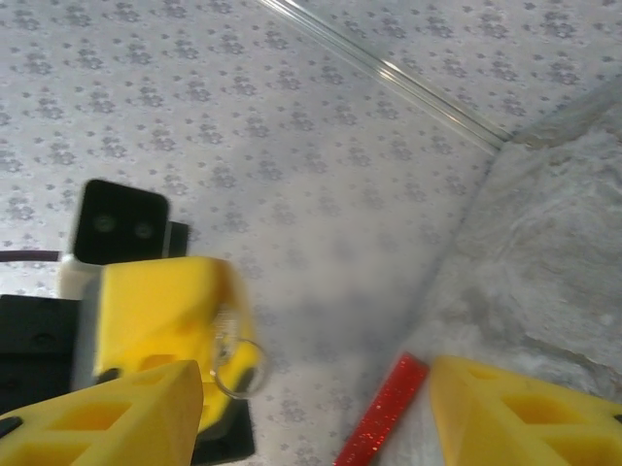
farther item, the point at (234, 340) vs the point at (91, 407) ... point at (234, 340)
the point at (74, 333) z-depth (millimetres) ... 149
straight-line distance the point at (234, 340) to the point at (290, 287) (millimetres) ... 577
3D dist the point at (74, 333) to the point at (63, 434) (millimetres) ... 103
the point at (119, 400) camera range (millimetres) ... 71
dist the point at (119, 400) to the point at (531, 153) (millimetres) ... 673
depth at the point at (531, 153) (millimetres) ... 600
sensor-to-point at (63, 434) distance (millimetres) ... 61
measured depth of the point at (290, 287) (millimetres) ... 687
